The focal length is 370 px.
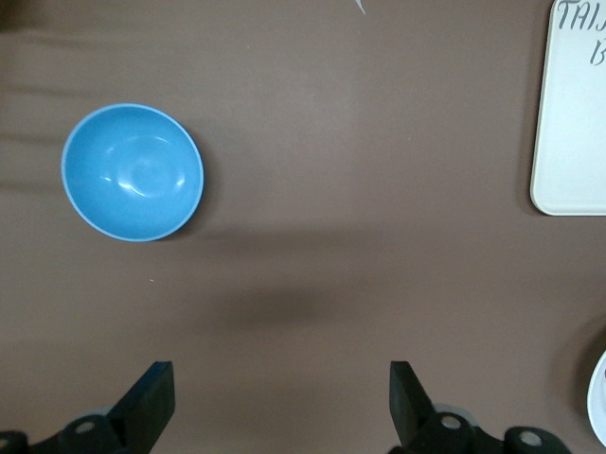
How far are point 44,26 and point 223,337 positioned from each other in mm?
386

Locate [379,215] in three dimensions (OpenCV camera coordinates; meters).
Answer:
(0.087, -0.019, 0.439)

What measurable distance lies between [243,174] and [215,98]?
8.7 cm

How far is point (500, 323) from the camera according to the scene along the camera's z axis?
47.8 cm

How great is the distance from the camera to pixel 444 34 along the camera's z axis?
0.411 m

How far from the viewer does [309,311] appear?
1.480 feet

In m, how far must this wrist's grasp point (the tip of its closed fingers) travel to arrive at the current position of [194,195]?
0.267

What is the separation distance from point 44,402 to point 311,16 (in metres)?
0.548

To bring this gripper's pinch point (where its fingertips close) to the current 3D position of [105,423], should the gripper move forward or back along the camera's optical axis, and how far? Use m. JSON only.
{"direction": "back", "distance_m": 0.058}

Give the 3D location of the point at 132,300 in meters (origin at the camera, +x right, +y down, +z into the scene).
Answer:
(-0.205, 0.082, 0.430)

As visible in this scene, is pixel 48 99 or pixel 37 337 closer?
pixel 48 99

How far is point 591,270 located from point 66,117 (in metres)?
0.661

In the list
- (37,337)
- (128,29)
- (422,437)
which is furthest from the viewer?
(37,337)

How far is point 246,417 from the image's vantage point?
1.533ft

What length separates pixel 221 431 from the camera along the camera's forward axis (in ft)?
1.534

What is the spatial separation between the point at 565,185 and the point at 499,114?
12.6 centimetres

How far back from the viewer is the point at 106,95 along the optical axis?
15.37 inches

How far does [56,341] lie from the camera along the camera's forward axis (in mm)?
429

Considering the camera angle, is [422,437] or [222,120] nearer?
[422,437]

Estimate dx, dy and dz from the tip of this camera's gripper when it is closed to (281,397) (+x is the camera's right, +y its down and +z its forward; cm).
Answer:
(-2.1, 15.1, 30.3)

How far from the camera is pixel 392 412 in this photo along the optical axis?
5.66 inches

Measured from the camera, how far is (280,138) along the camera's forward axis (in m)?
0.414

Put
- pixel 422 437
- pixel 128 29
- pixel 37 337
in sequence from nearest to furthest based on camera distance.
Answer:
pixel 422 437, pixel 128 29, pixel 37 337

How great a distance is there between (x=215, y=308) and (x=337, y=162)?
0.226 metres

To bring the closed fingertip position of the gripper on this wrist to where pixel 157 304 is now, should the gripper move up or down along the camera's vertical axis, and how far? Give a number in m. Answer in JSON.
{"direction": "down", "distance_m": 0.024}

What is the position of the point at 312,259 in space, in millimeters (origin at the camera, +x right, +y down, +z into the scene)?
(8, 34, 440)

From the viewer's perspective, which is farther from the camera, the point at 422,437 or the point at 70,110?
the point at 70,110
